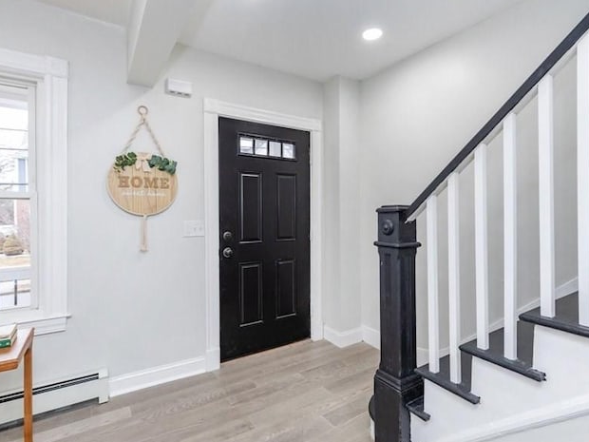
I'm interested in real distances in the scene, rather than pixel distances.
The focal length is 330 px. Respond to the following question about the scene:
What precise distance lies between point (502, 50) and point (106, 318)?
10.5 ft

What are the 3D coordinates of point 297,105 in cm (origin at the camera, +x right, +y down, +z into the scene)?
(3, -107, 309)

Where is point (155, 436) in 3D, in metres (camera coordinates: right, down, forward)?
(-0.77, 1.20, 1.85)

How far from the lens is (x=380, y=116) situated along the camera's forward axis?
3008 millimetres

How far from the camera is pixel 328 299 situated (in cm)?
322

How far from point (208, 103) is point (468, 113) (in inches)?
76.6

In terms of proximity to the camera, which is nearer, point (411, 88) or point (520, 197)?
point (520, 197)

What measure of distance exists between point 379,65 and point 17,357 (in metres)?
3.13

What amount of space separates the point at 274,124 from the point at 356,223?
1.20 m

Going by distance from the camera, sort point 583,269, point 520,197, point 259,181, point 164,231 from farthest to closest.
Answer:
point 259,181, point 164,231, point 520,197, point 583,269

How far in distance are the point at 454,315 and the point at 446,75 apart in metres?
1.93

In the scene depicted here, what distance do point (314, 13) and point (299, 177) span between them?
137 centimetres

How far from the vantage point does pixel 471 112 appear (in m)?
2.35

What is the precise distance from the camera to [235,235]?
110 inches

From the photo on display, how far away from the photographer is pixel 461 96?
2.41 metres

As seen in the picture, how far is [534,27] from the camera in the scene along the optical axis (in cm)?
203

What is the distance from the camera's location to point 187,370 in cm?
253

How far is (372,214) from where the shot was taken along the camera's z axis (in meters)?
3.08

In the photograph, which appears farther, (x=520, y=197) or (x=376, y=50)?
(x=376, y=50)

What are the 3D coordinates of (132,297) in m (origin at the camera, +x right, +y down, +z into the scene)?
(-1.14, 0.54, 2.35)

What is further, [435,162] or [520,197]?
[435,162]

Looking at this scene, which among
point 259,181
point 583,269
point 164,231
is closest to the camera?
point 583,269

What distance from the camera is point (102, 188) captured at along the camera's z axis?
7.38 feet
